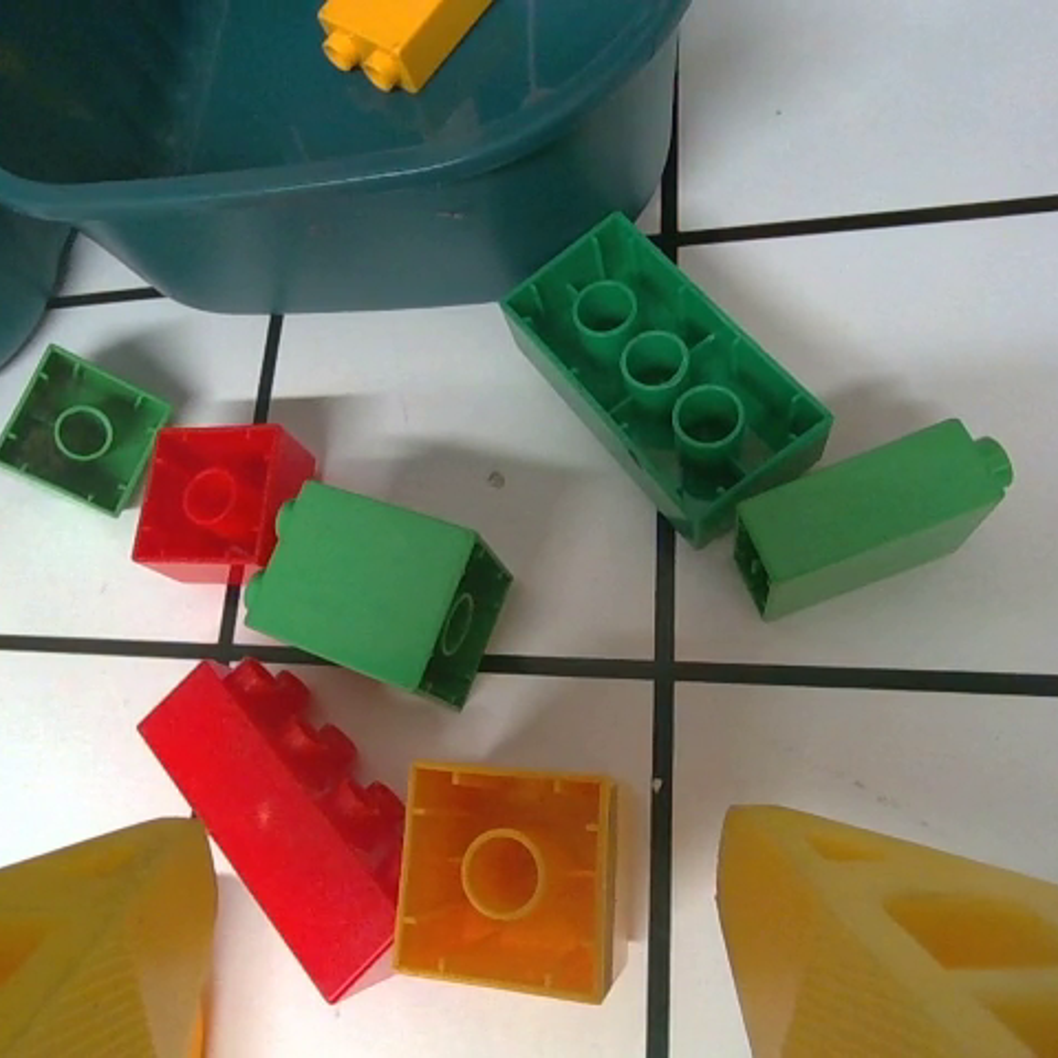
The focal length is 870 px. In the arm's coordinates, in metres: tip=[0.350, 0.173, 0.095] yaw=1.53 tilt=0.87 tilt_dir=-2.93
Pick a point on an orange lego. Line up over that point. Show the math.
Orange lego: pixel (505, 878)
Spot straight below the gripper: (541, 864)
Gap right in the picture: about -0.007 m
Gap up in the picture: about -0.002 m
Picture right, in the arm's axes = (cos(yaw), sin(yaw)) = (cos(1.53), sin(1.53)) = (0.041, 0.999)
Picture up, in the arm's axes = (-sin(yaw), cos(yaw)) = (-0.999, 0.041)
Move = gap right * picture right + gap up * picture up = -0.007 * (0.041, 0.999) + (-0.002) * (-0.999, 0.041) = (0.002, -0.007) m
New position = tip + move = (0.350, 0.173) + (0.002, -0.007) = (0.352, 0.166) m
Length of the move = sqrt(0.002^2 + (-0.007)^2) = 0.007 m
Lined up already (within 0.02 m)? 0.007 < 0.02, so yes
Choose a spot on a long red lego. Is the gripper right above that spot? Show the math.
Long red lego: pixel (267, 816)
Spot straight below the gripper: (541, 864)
Gap right in the picture: about -0.050 m
Gap up in the picture: about 0.009 m
Picture right, in the arm's axes = (cos(yaw), sin(yaw)) = (cos(1.53), sin(1.53)) = (0.041, 0.999)
Picture up, in the arm's axes = (-sin(yaw), cos(yaw)) = (-0.999, 0.041)
Move = gap right * picture right + gap up * picture up = -0.050 * (0.041, 0.999) + 0.009 * (-0.999, 0.041) = (-0.011, -0.050) m
New position = tip + move = (0.350, 0.173) + (-0.011, -0.050) = (0.339, 0.123) m
Length of the move = sqrt((-0.011)^2 + (-0.050)^2) = 0.051 m
Lined up (within 0.02 m)? 0.051 >= 0.02, so no
